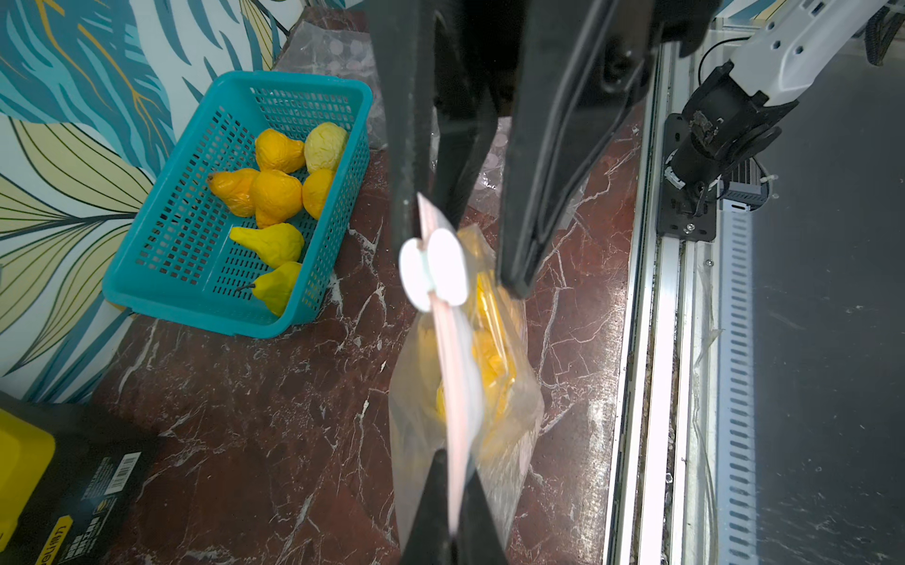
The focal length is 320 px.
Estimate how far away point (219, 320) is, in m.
0.357
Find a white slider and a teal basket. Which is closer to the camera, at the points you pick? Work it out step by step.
White slider: at (434, 274), depth: about 7.5 cm
Teal basket: at (292, 81), depth: about 47.1 cm
Depths: 7.5 < 47.1
Answer: white slider
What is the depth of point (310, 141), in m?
0.476
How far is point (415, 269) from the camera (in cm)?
7.6
